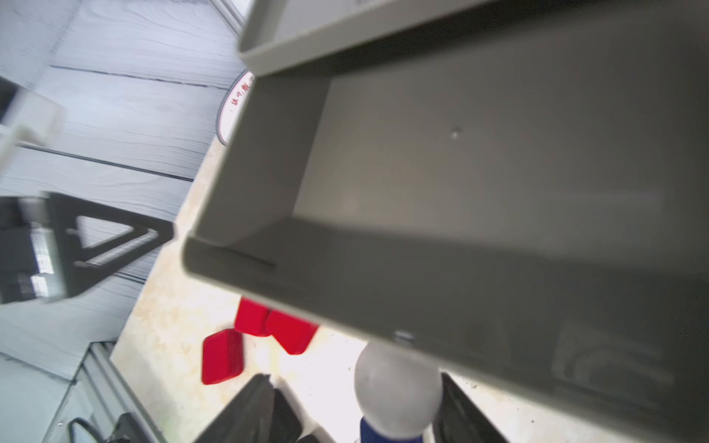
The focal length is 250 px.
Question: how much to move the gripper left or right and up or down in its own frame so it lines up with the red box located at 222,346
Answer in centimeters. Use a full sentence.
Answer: To line the gripper up with the red box located at 222,346 in its own frame, it should move 17.3 centimeters left and 18.4 centimeters down.

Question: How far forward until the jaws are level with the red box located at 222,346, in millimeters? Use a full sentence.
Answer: For the fingertips to be even with the red box located at 222,346, the arm must advance 171 millimeters.

